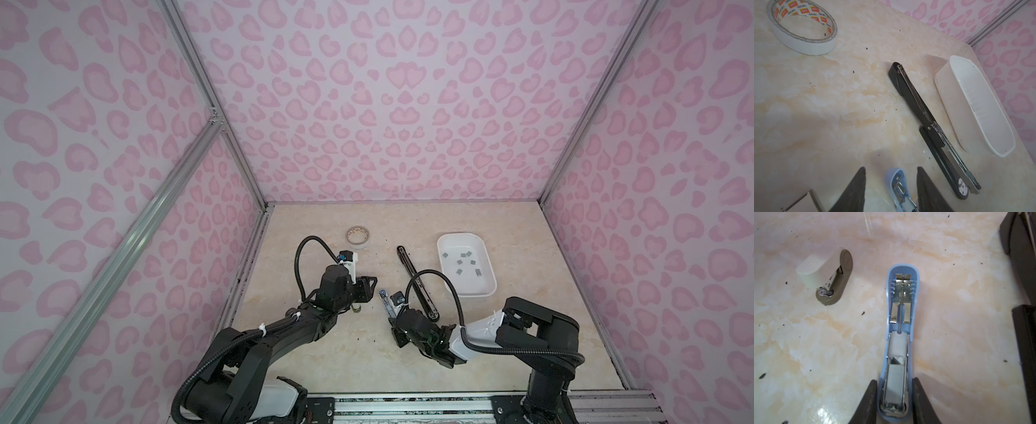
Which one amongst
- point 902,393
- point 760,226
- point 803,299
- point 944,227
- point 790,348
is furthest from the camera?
point 760,226

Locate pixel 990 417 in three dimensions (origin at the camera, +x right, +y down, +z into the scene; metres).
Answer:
(0.070, 0.068, 0.087)

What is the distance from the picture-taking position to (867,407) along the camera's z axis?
0.216 ft

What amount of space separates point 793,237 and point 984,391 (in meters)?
0.322

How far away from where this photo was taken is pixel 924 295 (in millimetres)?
135

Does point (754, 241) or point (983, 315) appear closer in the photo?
point (983, 315)

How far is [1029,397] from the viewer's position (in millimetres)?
90

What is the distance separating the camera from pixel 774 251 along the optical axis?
18.7cm

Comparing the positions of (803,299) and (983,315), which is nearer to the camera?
(983,315)

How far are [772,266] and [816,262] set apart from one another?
12.3cm

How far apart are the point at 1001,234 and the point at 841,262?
0.716ft

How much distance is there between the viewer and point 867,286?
14.6cm

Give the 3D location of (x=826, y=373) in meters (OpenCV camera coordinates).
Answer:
(-0.063, 0.047, 0.107)

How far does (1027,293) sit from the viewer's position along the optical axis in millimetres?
113

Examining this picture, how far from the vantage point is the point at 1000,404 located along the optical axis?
9.0cm

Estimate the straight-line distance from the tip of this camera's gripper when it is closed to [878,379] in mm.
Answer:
14

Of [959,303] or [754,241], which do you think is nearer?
[959,303]

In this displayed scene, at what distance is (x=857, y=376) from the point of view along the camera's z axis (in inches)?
4.10

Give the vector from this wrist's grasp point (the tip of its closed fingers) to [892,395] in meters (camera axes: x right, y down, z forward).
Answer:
(0.001, 0.002, -0.010)

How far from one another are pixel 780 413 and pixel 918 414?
0.373 feet

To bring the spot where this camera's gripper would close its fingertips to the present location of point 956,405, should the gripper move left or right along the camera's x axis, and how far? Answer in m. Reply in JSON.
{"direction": "right", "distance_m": 0.049}

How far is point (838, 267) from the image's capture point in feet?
0.440

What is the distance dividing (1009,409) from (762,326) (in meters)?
0.244

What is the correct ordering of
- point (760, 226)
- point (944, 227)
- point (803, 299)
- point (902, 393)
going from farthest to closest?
point (760, 226) > point (944, 227) > point (803, 299) > point (902, 393)

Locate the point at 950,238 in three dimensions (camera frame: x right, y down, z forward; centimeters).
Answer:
(8.1, -10.8, 17.3)

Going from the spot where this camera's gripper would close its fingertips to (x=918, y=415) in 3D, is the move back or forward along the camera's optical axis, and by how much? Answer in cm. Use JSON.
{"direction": "back", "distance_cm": 3.1}

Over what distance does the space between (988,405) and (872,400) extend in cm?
8.8
